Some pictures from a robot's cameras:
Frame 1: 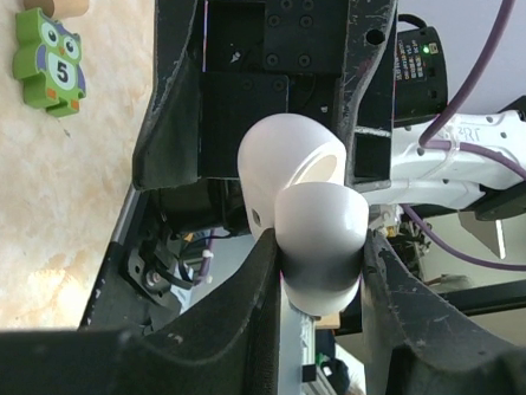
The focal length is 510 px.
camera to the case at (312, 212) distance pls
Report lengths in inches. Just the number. 4.7
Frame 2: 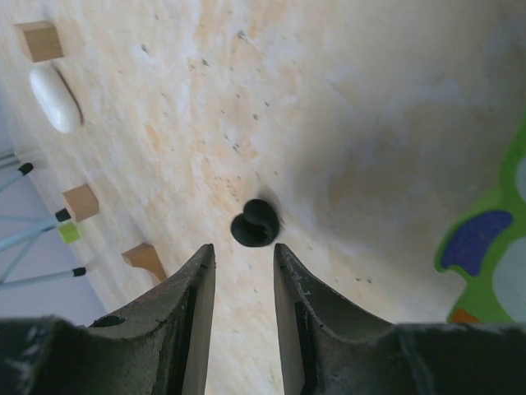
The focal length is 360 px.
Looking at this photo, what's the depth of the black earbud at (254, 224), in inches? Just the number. 6.7
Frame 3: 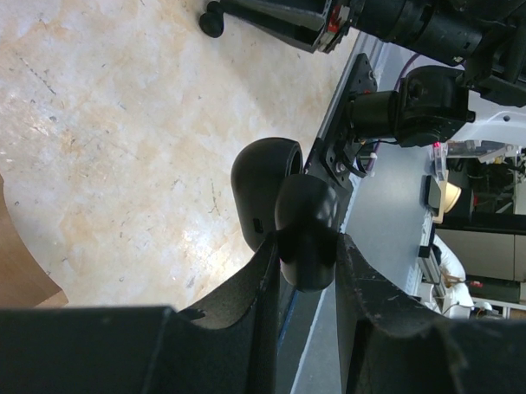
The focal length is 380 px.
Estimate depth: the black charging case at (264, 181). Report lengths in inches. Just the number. 5.4
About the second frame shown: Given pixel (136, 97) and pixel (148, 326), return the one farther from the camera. pixel (136, 97)
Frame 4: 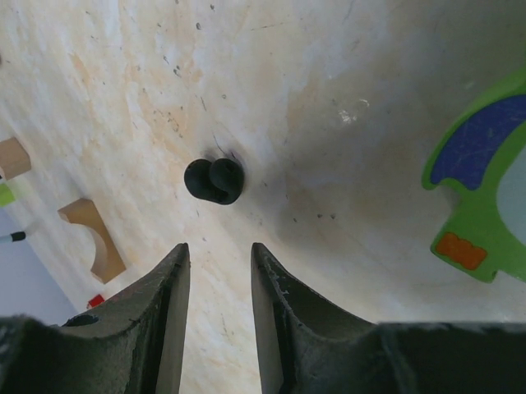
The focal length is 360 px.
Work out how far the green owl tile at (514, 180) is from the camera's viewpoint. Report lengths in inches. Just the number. 2.7
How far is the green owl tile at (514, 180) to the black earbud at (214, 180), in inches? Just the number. 4.0
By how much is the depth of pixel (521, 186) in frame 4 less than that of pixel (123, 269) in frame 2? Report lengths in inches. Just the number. 16.0
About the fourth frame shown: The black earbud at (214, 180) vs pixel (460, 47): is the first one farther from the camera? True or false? True.
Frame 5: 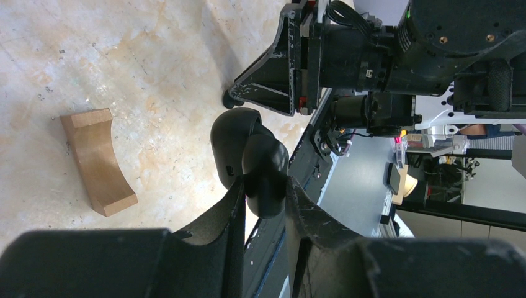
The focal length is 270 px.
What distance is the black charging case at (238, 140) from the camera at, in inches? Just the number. 5.2
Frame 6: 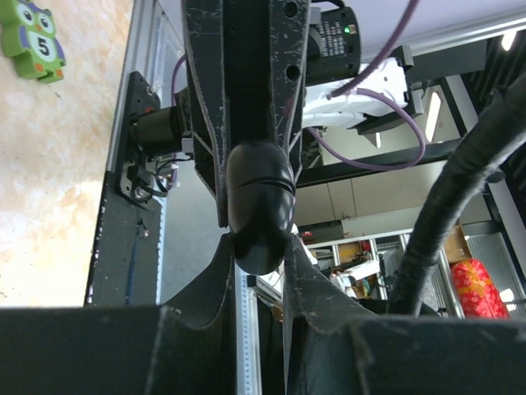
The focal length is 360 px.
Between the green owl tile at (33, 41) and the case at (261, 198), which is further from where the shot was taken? green owl tile
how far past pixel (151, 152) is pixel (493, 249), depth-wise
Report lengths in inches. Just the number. 125.1
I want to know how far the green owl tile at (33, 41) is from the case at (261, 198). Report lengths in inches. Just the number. 12.7
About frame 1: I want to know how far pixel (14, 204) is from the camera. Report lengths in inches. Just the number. 14.0
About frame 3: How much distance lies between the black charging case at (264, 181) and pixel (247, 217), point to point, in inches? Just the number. 0.7
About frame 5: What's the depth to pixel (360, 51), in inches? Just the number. 8.7
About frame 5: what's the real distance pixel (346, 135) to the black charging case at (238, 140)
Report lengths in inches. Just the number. 18.7
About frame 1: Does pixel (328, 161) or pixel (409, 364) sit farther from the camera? pixel (328, 161)
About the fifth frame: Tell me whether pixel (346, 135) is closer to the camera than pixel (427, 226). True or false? True.
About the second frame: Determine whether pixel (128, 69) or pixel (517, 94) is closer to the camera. pixel (517, 94)
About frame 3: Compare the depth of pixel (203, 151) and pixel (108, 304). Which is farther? pixel (203, 151)
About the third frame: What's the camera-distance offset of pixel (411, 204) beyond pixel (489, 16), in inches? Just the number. 20.8
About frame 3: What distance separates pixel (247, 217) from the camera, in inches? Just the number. 5.8
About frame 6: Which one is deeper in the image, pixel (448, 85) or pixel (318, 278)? pixel (448, 85)
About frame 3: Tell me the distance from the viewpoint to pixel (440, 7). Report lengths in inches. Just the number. 10.7
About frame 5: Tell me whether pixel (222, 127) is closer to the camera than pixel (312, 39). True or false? True.
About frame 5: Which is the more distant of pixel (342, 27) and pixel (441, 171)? pixel (441, 171)
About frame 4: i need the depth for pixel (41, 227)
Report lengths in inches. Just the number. 20.5
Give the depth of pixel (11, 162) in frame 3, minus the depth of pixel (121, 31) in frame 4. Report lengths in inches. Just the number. 1.9
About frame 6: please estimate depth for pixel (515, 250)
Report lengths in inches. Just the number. 140.6
